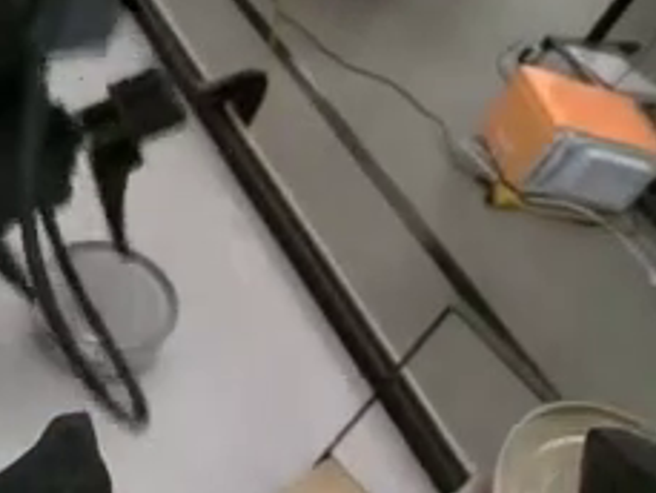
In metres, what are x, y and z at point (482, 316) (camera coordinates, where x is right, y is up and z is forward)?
(0.370, -0.172, 2.258)

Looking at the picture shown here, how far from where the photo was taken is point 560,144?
8.644 feet

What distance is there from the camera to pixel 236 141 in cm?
76.6

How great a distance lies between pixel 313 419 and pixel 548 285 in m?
1.974

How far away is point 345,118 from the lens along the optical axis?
2611 millimetres

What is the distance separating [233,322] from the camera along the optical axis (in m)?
0.640

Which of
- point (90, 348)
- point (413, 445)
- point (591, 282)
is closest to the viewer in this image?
point (90, 348)

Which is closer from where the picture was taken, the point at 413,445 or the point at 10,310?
the point at 10,310

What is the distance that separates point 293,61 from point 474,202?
25.65 inches

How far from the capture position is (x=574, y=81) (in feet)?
9.538

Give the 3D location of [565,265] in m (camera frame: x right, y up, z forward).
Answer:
(0.655, -0.055, 2.611)

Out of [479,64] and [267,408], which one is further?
[479,64]

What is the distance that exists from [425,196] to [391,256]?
0.325m

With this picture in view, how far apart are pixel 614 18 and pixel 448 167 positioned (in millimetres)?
1285

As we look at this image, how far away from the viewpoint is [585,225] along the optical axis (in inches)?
111.04

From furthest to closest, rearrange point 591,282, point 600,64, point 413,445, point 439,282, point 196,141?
point 600,64, point 591,282, point 439,282, point 196,141, point 413,445

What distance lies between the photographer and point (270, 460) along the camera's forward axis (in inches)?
22.48

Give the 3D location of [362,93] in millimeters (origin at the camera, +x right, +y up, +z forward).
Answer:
(97, 444, 2758)

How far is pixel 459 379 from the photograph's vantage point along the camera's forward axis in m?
2.072

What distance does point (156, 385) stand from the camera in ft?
1.874

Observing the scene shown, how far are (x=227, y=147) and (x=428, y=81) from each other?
7.587 feet

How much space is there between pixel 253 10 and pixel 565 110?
959 mm

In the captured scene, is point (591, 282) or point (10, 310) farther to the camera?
point (591, 282)
